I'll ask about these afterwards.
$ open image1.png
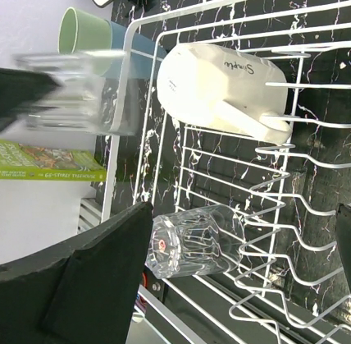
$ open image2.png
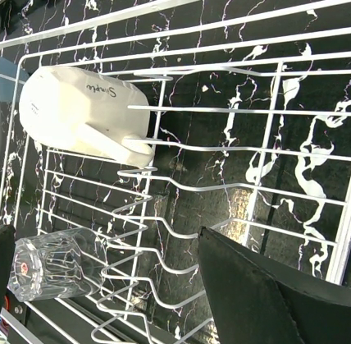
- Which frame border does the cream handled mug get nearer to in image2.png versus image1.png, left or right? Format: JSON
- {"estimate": "left"}
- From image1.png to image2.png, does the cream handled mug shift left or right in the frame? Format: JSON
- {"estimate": "left"}
